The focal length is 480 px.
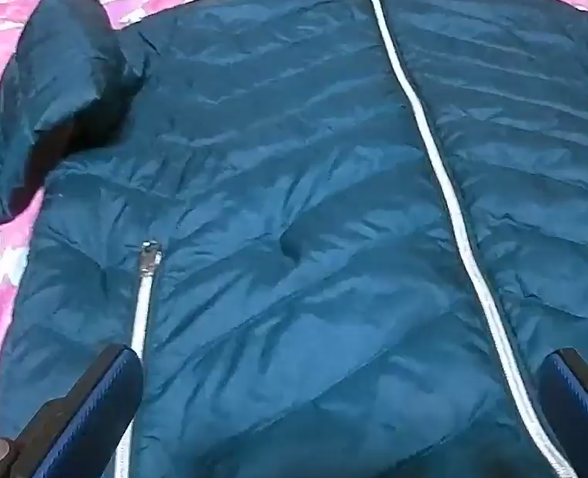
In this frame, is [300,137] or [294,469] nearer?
[294,469]

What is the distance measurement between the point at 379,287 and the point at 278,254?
0.189ft

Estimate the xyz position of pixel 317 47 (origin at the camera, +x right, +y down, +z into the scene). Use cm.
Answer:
(1.8, -16.2, 38.2)

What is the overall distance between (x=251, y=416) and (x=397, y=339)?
7.4 centimetres

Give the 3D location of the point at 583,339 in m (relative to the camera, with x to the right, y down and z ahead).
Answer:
(0.144, 0.052, 0.205)

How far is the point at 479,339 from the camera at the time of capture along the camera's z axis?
0.679 feet

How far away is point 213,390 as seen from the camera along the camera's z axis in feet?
0.67

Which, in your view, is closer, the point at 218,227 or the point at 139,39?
the point at 218,227

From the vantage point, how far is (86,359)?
0.22m

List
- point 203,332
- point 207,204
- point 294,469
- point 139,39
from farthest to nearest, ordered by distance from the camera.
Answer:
point 139,39 > point 207,204 > point 203,332 > point 294,469

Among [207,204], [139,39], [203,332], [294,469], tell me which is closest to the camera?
[294,469]

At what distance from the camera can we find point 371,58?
359 millimetres

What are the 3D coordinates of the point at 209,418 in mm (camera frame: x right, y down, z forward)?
(-38, 78, 195)

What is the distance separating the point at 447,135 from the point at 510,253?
0.373 ft

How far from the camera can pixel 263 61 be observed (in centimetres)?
37.1

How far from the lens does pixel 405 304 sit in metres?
0.22

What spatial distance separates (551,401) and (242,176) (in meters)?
0.24

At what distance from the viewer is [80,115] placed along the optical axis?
0.947 feet

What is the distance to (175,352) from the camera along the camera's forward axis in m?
0.22

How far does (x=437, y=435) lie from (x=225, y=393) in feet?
0.30

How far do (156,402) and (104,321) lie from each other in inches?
2.21

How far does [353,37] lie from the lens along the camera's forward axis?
389mm

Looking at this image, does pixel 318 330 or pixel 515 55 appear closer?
pixel 318 330
